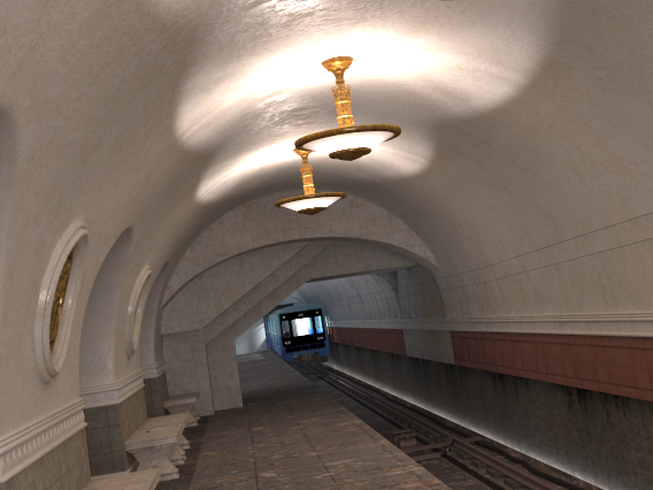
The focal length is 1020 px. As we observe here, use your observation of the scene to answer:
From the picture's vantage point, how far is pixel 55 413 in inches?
316

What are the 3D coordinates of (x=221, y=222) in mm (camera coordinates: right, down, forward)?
(-1927, -415, 18914)

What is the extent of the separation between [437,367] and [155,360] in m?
6.85

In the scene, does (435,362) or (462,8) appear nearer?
(462,8)

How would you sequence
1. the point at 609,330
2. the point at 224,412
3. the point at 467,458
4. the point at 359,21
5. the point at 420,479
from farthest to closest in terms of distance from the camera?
the point at 224,412 > the point at 467,458 > the point at 609,330 > the point at 420,479 > the point at 359,21

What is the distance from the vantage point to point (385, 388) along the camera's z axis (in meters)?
31.1

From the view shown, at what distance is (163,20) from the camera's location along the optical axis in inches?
243

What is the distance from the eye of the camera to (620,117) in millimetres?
8656

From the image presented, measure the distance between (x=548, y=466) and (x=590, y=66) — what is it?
26.2 feet

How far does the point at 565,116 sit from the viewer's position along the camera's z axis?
9.50m

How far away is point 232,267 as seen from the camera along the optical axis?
1976cm

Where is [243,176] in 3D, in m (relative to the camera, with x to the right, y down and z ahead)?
(-1.24, -1.02, 15.31)

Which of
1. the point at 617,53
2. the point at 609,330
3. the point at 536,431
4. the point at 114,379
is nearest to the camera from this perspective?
the point at 617,53

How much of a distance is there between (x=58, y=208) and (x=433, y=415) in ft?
56.6

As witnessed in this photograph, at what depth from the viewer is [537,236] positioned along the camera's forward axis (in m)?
12.8

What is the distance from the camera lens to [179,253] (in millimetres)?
17868

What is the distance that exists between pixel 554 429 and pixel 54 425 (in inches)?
328

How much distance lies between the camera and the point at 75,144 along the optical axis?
6565 millimetres

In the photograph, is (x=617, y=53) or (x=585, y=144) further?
(x=585, y=144)

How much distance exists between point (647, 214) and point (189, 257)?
10.9 m

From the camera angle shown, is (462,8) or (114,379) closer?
(462,8)

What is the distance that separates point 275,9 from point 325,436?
7933 millimetres

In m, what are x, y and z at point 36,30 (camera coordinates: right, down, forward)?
(-1.30, -0.96, 4.65)
